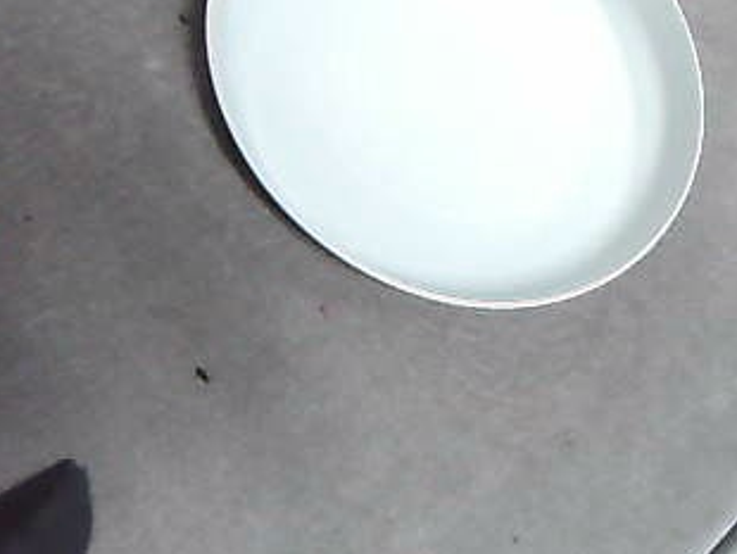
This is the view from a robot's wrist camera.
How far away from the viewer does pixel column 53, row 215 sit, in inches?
13.7 inches
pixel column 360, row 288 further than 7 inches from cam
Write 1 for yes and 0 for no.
1
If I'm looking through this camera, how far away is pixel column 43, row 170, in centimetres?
35.0 centimetres
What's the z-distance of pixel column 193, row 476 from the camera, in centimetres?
33.6 centimetres
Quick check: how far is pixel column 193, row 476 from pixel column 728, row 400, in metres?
0.193 metres
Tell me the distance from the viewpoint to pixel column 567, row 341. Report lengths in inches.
15.0 inches
